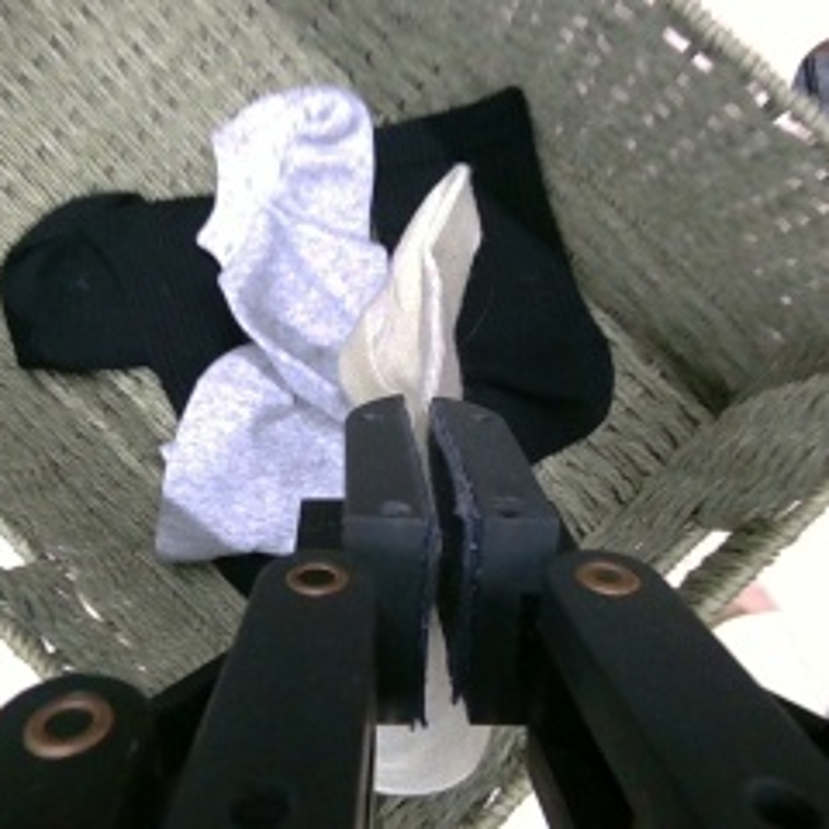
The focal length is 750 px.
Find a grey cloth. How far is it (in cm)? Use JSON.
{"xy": [253, 454], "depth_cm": 29.1}
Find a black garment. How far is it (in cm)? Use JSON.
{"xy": [112, 291], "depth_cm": 31.2}
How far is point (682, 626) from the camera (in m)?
0.07
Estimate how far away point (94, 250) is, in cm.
31.2
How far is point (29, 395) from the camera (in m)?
0.33
